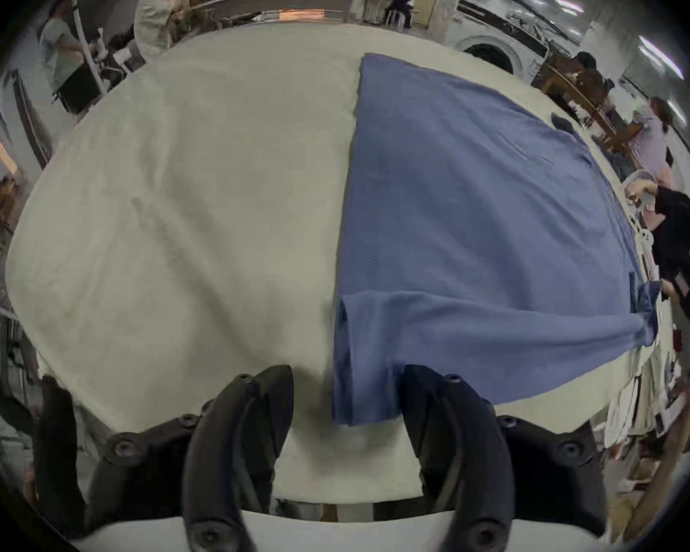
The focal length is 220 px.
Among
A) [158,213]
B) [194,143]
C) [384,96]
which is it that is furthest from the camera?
[384,96]

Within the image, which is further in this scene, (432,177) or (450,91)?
(450,91)

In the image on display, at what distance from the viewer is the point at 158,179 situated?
126mm

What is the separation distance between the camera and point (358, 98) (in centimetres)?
17.9

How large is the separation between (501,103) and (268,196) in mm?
387

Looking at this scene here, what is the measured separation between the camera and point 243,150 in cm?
14.4

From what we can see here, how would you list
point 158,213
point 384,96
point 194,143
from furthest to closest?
point 384,96, point 194,143, point 158,213

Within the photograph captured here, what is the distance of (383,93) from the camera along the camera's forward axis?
0.614 ft

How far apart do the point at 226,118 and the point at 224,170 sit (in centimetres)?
7.0

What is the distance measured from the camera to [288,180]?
0.142m

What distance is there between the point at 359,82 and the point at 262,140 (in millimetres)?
149

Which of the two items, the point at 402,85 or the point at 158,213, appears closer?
the point at 158,213

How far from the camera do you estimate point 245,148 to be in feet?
0.474

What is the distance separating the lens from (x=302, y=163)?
0.482 ft

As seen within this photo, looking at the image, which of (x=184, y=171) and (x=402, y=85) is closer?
(x=184, y=171)

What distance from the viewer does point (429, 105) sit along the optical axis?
0.192 meters

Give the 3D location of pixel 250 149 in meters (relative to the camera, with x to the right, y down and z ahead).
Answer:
(-0.074, -0.098, 0.145)

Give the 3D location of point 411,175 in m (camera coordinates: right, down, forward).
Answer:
(0.054, -0.081, 0.162)

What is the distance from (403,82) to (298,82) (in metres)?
0.132

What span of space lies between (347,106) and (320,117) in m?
0.035

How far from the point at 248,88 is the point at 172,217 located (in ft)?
0.571

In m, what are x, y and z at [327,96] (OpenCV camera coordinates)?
(-0.017, -0.179, 0.173)

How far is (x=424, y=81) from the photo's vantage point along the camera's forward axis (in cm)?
21.2
